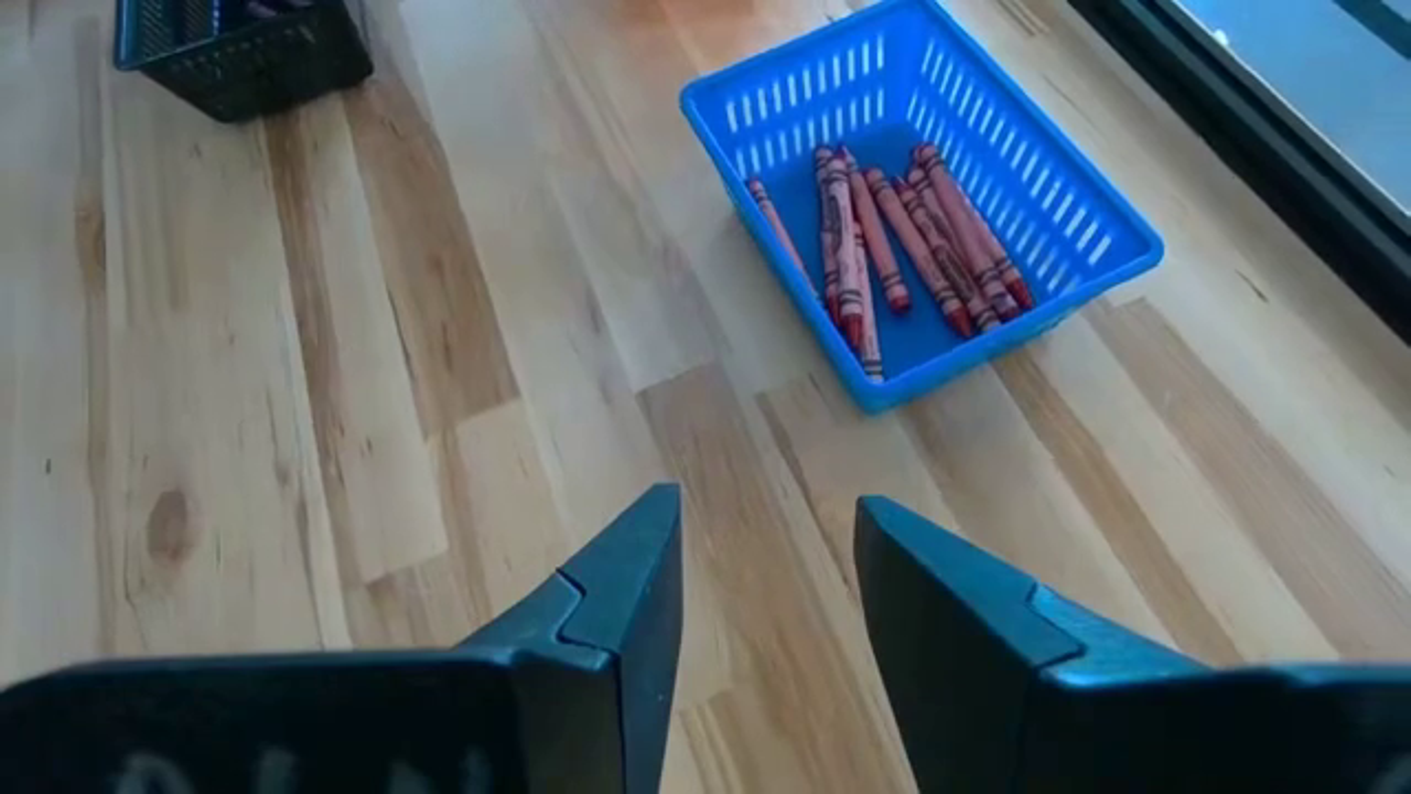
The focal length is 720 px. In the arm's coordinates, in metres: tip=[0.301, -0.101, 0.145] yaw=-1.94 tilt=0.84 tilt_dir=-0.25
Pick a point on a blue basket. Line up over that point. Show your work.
Blue basket: pixel (885, 84)
Where the gripper would land: (805, 653)
Gap right in the picture ≈ 0.046 m
Gap up in the picture ≈ 0.233 m
Picture right, in the arm's axes = (cos(yaw), sin(yaw)) = (cos(-1.94), sin(-1.94)) = (-0.361, -0.933)
Picture up, in the arm's axes = (-sin(yaw), cos(yaw)) = (0.933, -0.361)
Move = gap right × picture right + gap up × picture up = 0.046 × (-0.361, -0.933) + 0.233 × (0.933, -0.361) = (0.201, -0.127) m
Goal = tip + move = (0.301, -0.101) + (0.201, -0.127) = (0.502, -0.228) m
Distance to move = √(0.201² + (-0.127)²) = 0.238 m
Lined up already (within 0.02 m)? 0.238 ≥ 0.02, so no
